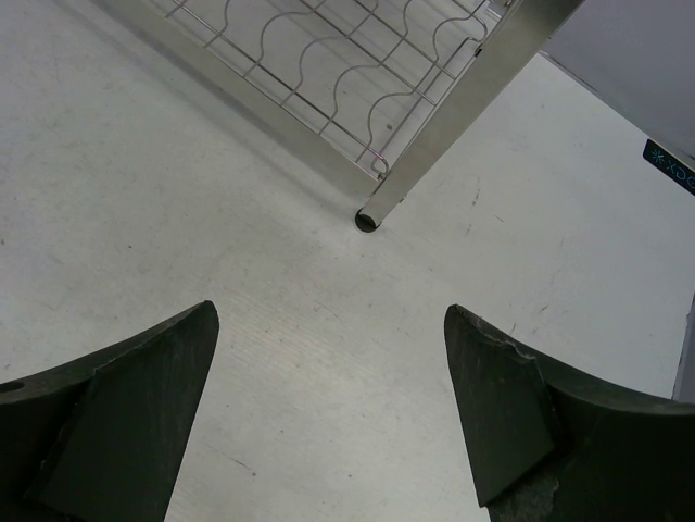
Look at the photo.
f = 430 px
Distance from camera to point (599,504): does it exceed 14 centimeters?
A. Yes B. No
B. No

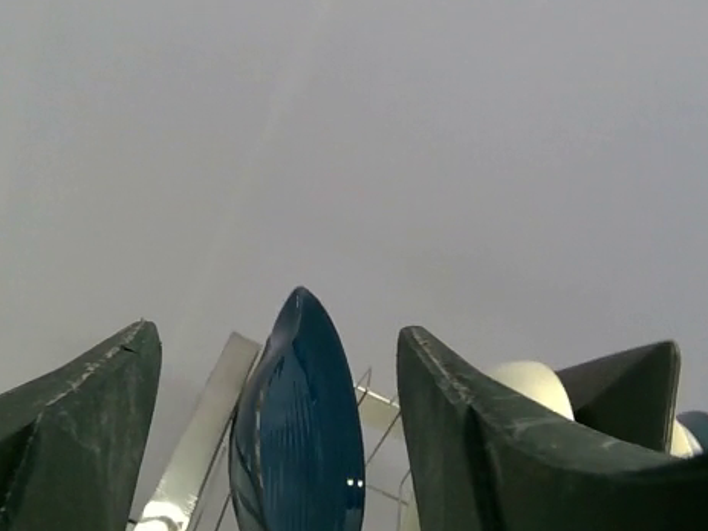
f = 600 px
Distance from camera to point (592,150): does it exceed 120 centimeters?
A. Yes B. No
B. No

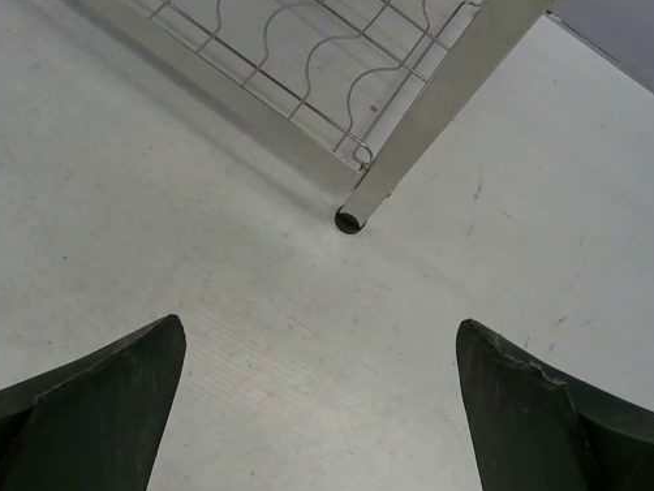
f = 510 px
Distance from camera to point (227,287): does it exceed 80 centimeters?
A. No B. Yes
A. No

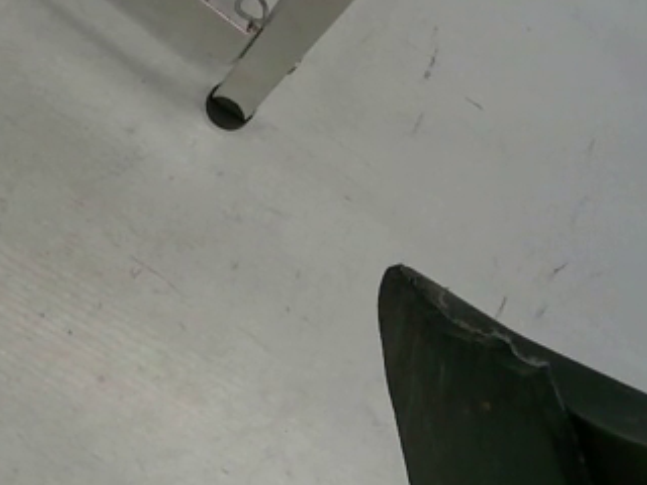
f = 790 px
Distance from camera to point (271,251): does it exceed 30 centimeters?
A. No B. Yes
B. Yes

